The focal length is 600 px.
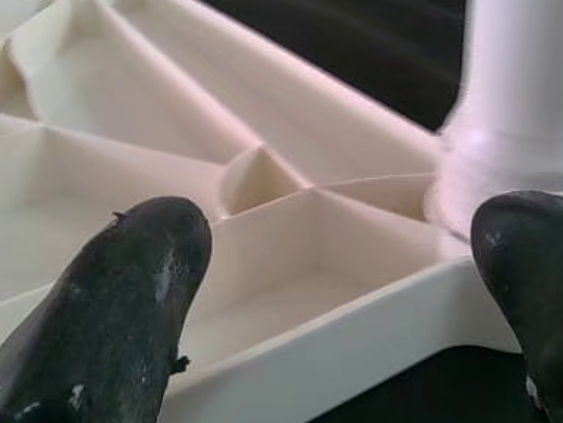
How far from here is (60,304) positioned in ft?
0.221

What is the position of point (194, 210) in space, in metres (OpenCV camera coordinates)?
(-0.014, 0.000, 0.096)

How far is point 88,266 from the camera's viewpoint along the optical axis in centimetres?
7.3

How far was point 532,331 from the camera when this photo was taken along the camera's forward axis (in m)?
0.079

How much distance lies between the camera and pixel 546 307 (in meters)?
0.076

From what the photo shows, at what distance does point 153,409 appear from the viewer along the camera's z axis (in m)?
0.075

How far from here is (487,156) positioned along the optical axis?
5.43 inches

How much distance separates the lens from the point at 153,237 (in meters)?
0.082

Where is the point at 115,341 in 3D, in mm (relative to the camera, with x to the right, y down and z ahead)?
(-18, 14, 67)

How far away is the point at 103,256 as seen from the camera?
0.075 metres

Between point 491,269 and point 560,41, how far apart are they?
0.202 feet

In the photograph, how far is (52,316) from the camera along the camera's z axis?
0.066 meters

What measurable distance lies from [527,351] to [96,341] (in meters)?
0.057

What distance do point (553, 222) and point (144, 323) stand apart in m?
0.057

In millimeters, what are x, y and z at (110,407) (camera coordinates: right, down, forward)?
(-18, 21, 64)
